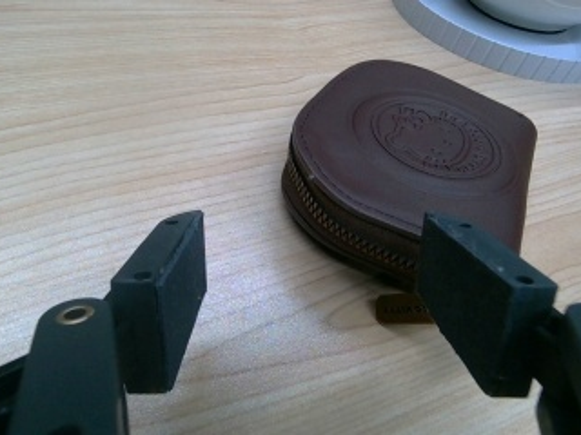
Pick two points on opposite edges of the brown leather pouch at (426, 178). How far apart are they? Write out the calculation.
Actual size: about 8.1 cm
Opposite edges: (292, 134), (523, 211)
Apparent size = sqrt((523 - 292)^2 + (211 - 134)^2) = 243 px
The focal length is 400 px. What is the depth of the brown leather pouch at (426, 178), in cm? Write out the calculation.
Distance from the camera = focal length * actual size / apparent size = 400 * 8.1 / 243 = 13.3 cm
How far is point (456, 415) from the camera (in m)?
0.118
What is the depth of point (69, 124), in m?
0.170
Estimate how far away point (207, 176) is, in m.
0.162
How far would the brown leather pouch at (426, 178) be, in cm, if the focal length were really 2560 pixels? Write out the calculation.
Distance from the camera = focal length * actual size / apparent size = 2560 * 8.1 / 243 = 85.3 cm
